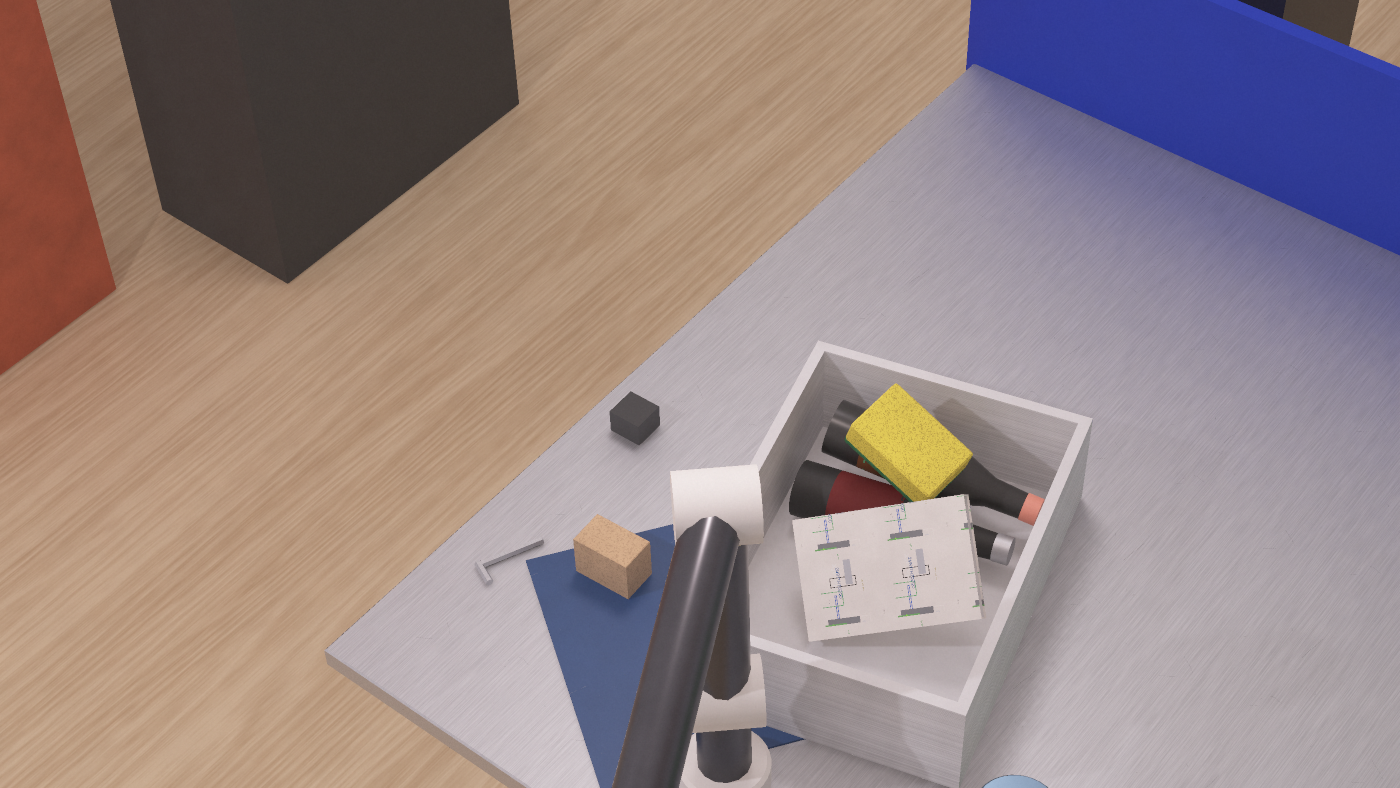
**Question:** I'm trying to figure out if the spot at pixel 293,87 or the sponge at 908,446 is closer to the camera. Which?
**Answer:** sponge at 908,446

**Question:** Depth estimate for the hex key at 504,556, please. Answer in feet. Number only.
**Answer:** 8.1

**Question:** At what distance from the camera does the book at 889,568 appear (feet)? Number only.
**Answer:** 7.7

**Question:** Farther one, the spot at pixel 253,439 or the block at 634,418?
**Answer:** spot at pixel 253,439

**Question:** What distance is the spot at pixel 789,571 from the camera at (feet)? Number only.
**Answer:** 8.0

